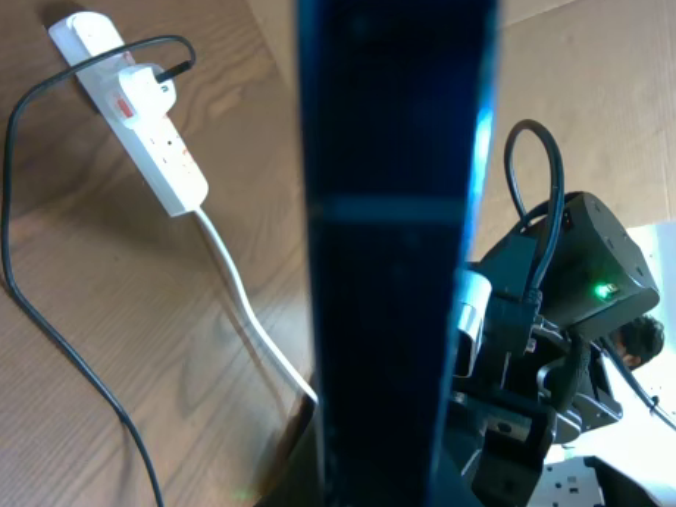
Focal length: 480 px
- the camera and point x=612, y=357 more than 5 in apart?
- yep
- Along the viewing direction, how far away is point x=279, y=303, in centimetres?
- 69.4 cm
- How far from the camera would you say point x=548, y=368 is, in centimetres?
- 25.3 cm
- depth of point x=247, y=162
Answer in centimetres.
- 70.6 cm
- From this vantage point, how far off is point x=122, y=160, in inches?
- 19.4 in
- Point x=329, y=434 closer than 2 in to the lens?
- nope
